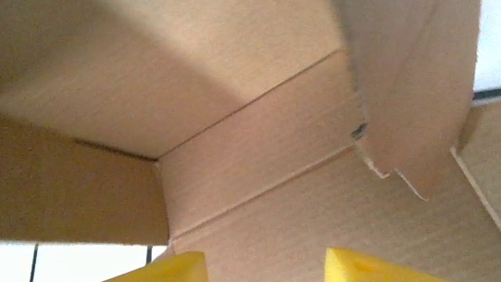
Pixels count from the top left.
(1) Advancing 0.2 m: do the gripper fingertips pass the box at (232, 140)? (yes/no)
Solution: yes
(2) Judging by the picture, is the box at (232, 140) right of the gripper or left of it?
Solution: left
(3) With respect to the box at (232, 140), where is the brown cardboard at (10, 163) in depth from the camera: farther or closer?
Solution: closer
